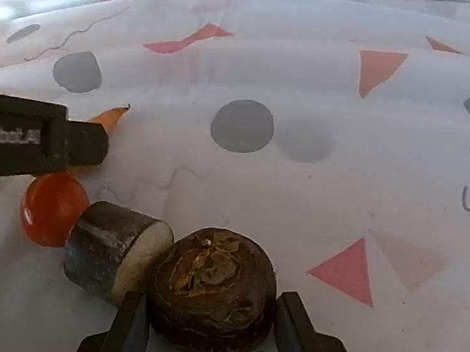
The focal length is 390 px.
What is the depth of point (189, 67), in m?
0.195
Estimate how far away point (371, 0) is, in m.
0.258
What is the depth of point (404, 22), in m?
0.237
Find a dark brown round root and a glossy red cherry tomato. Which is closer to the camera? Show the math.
Dark brown round root: at (213, 286), depth ≈ 10.7 cm
Glossy red cherry tomato: at (53, 203), depth ≈ 14.1 cm
Compare the depths: 10.7 < 14.1
Closer: dark brown round root
